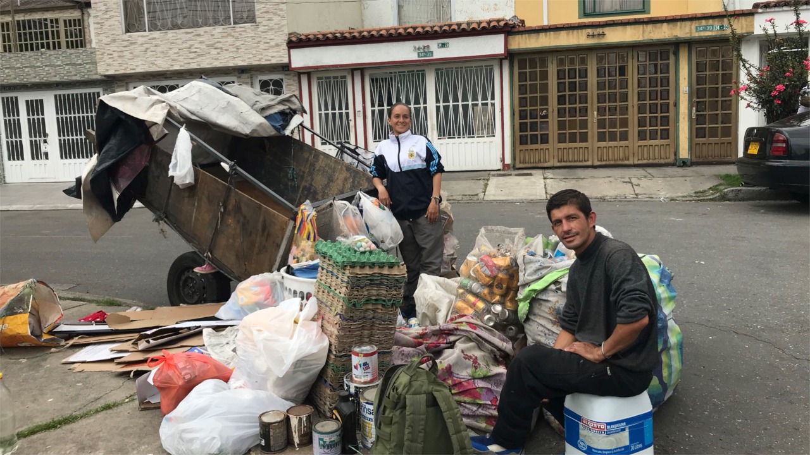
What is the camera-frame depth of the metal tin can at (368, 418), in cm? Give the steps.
Opposite edges: (368, 387), (366, 449)
Real size parallel to the image plane ≈ 32.1 cm
Size in pixels = √((368 − 366)² + (449 − 387)²) = 62 px
Focal length ≈ 690 px
Depth = focal length × real size ÷ size in pixels = 690 × 32.1 ÷ 62 = 357.2 cm
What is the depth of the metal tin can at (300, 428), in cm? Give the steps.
Opposite edges: (299, 404), (299, 447)
Real size parallel to the image plane ≈ 23.6 cm
Size in pixels = 447 − 404 = 43 px
Depth = focal length × real size ÷ size in pixels = 690 × 23.6 ÷ 43 = 378.7 cm
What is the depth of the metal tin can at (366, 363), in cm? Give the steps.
Opposite edges: (364, 344), (364, 383)
Real size parallel to the image plane ≈ 21.6 cm
Size in pixels = 383 − 344 = 39 px
Depth = focal length × real size ÷ size in pixels = 690 × 21.6 ÷ 39 = 382.2 cm
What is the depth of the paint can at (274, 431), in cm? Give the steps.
Opposite edges: (272, 410), (274, 453)
Real size parallel to the image plane ≈ 23.0 cm
Size in pixels = √((274 − 272)² + (453 − 410)²) = 43 px
Depth = focal length × real size ÷ size in pixels = 690 × 23.0 ÷ 43 = 369.1 cm
